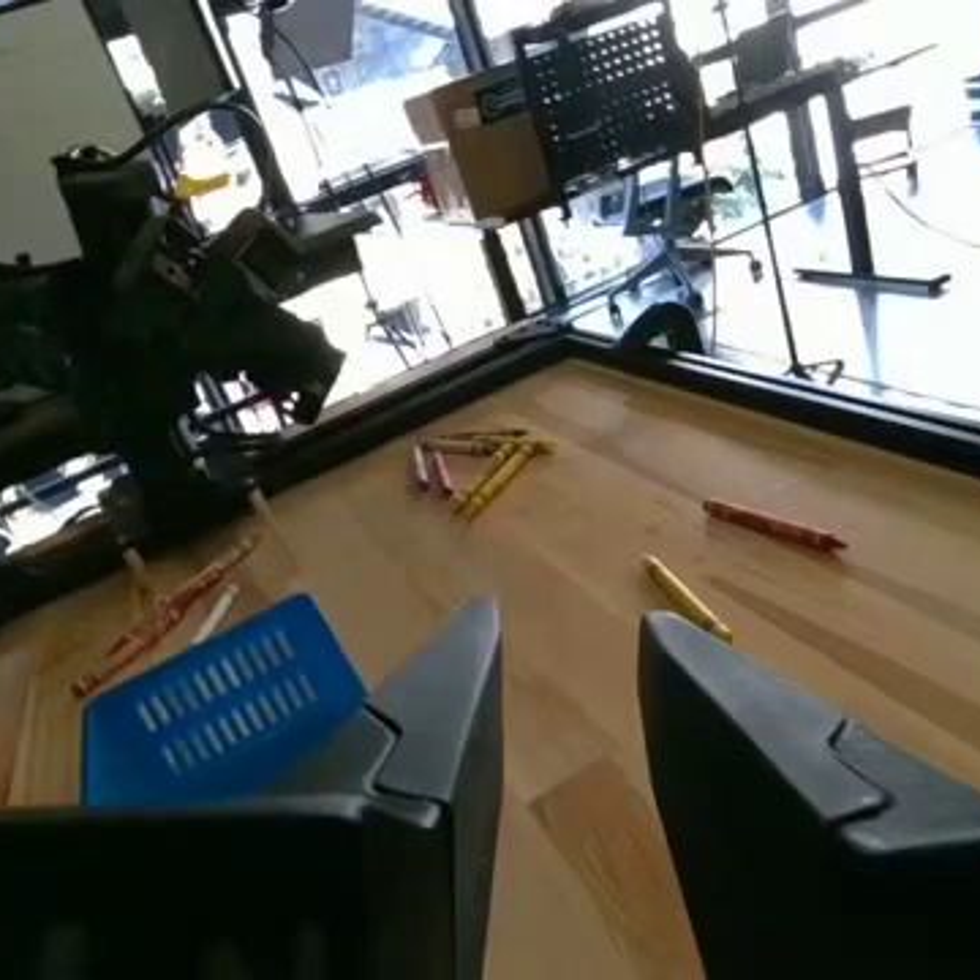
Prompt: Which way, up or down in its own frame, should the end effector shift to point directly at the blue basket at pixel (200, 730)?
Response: down

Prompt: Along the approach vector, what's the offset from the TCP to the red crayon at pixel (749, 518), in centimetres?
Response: approx. 33.9 cm

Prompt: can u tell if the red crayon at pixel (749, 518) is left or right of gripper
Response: right

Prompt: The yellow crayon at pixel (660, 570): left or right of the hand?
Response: right

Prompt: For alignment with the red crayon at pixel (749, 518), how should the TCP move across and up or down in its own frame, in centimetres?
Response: 11.8 cm to the right; 12.3 cm down

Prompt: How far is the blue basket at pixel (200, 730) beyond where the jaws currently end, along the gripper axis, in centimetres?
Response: approx. 25.8 cm

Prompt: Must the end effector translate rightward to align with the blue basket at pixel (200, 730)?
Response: no

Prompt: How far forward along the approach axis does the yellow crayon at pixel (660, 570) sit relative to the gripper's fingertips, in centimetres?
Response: approx. 31.3 cm

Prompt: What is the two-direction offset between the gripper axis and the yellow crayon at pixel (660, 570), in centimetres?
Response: 6.7 cm to the right; 14.0 cm down

